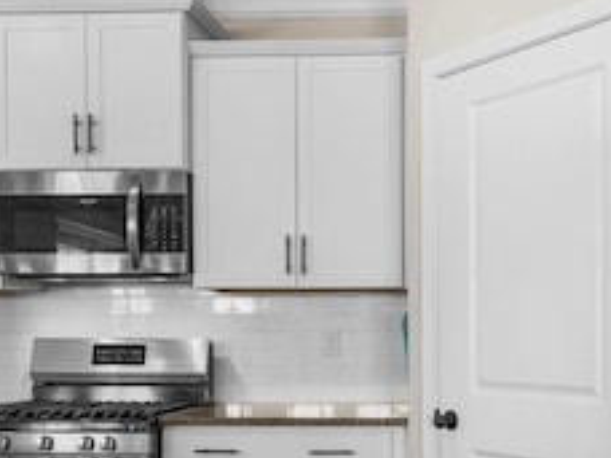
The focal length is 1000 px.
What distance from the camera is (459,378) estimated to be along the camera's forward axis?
311 cm

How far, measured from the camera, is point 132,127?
405 cm

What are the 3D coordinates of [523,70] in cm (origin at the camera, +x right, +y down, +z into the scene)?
(65, -46, 295)

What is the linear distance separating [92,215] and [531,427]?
199cm

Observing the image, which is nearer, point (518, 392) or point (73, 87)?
point (518, 392)

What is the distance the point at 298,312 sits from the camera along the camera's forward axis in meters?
4.21

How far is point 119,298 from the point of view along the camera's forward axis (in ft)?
14.4

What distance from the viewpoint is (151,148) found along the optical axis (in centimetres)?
403

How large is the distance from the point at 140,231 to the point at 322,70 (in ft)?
3.05

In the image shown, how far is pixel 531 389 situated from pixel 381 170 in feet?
4.36

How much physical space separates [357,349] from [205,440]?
827 millimetres

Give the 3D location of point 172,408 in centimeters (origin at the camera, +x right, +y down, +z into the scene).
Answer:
(-50, 69, 388)

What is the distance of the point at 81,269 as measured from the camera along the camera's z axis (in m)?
4.01

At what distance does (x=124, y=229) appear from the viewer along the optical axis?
3.99 m

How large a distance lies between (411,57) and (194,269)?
3.97 feet

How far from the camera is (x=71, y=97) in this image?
411 centimetres

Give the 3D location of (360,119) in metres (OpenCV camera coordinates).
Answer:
(0.22, -0.42, 3.93)

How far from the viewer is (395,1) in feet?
14.1

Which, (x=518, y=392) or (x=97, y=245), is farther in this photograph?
(x=97, y=245)

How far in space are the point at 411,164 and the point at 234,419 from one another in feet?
3.60
